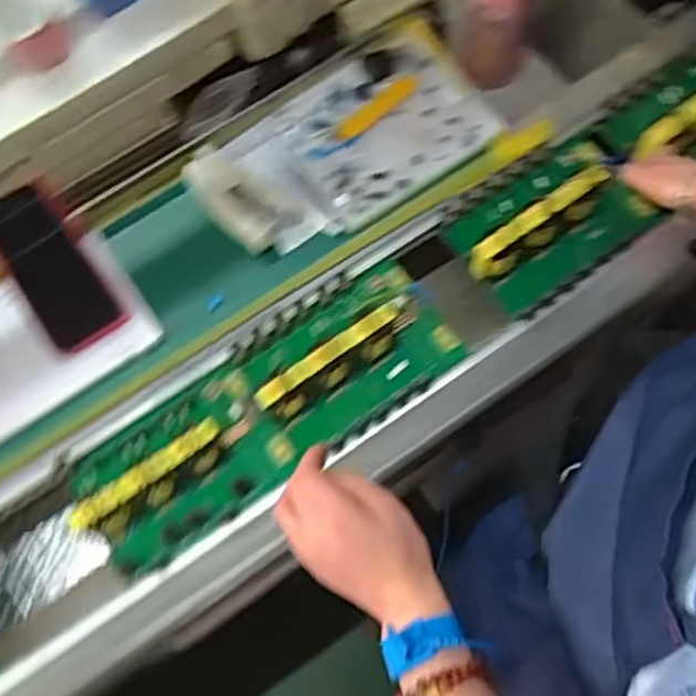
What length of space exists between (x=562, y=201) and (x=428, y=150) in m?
0.14

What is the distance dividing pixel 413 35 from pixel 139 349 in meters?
0.43

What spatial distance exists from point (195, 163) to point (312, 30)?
10.33 inches

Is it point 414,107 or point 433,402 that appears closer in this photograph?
point 433,402

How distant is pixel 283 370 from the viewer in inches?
24.65

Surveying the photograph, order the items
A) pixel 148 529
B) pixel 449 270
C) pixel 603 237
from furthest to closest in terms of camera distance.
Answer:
pixel 449 270 > pixel 603 237 > pixel 148 529

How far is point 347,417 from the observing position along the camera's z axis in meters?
0.66

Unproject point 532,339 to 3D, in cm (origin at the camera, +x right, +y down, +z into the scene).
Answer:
(16.6, -0.7, 66.4)

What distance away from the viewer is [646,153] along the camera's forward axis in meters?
0.70

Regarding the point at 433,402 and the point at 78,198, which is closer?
the point at 433,402

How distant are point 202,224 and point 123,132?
0.634 feet

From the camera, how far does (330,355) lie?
24.68 inches

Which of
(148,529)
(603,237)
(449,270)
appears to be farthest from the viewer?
(449,270)

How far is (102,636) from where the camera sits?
0.59 meters

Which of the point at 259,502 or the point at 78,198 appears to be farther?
the point at 78,198

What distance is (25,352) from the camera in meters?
0.67

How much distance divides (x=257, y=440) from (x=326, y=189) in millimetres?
252

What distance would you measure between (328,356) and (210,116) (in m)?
0.34

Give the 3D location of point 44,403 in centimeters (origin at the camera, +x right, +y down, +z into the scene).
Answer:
(-27.1, 5.0, 65.3)

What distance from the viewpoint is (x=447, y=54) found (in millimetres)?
763

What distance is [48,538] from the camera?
0.72 meters

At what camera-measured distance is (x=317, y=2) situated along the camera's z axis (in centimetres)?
83.0

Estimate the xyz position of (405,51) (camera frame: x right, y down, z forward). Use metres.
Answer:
(0.058, -0.302, 0.757)
